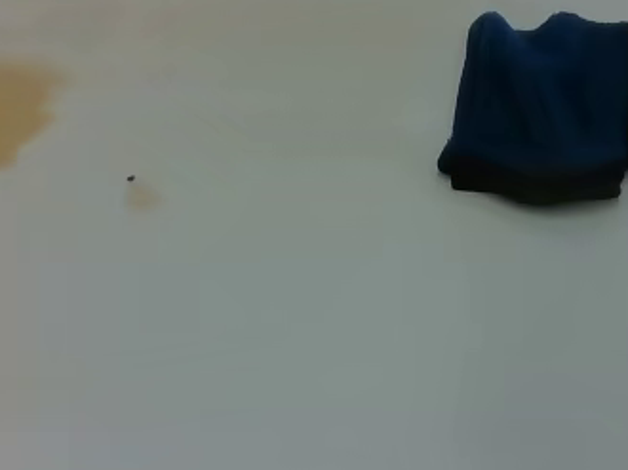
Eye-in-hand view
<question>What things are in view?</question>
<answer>A dark blue cloth-like item and a tiny dark speck on a pale surface.</answer>
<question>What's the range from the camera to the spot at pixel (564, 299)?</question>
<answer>Close to 21.4 inches.</answer>
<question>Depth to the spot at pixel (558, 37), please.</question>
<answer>Roughly 25.0 inches from the viewpoint.</answer>
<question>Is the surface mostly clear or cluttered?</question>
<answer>The surface is mostly clear.</answer>
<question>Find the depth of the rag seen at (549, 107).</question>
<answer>Depth: 23.5 inches.</answer>
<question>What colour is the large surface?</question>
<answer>The surface is a pale greyish white.</answer>
